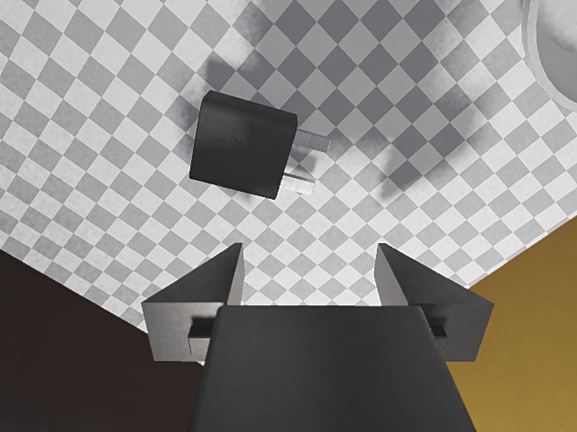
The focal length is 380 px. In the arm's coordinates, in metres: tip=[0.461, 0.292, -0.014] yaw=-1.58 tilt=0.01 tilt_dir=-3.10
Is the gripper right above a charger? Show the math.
Charger: at (249, 147)
Spot straight below the gripper: (306, 222)
Offset right in the picture: about -0.026 m
Offset up in the picture: about 0.049 m
Picture right, in the arm's axes = (cos(yaw), sin(yaw)) = (cos(-1.58), sin(-1.58)) = (-0.009, -1.000)
Picture up, in the arm's axes = (-sin(yaw), cos(yaw)) = (1.000, -0.009)
Move = offset right * picture right + offset up * picture up = -0.026 * (-0.009, -1.000) + 0.049 * (1.000, -0.009) = (0.049, 0.026) m
New position = tip + move = (0.461, 0.292) + (0.049, 0.026) = (0.510, 0.318) m
Length of the move = sqrt(0.049^2 + 0.026^2) = 0.055 m
Lined up (within 0.02 m)? 0.055 >= 0.02, so no
